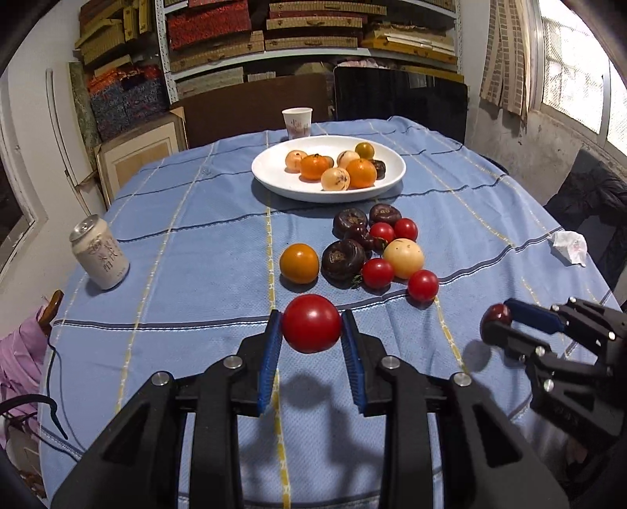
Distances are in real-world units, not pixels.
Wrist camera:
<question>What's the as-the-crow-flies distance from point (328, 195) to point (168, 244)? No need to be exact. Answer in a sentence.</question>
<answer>Measured point to point, point (328, 195) and point (168, 244) are 9 in apart.</answer>
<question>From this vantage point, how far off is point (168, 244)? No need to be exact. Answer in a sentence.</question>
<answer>The distance between the lens and point (168, 244) is 12 in.</answer>
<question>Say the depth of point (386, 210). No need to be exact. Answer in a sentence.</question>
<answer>From where the picture was taken, point (386, 210) is about 11 in away.</answer>
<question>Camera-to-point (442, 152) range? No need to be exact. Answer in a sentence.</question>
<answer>Seen from the camera, point (442, 152) lies at a depth of 18 in.</answer>
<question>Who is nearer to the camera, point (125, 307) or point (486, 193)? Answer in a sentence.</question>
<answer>Looking at point (125, 307) and point (486, 193), what sits nearer the lens is point (125, 307).</answer>
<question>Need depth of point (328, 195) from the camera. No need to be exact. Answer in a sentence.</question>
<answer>The depth of point (328, 195) is 12 in.</answer>
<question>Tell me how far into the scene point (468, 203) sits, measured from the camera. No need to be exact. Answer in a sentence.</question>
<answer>The range from the camera to point (468, 203) is 13 in.</answer>
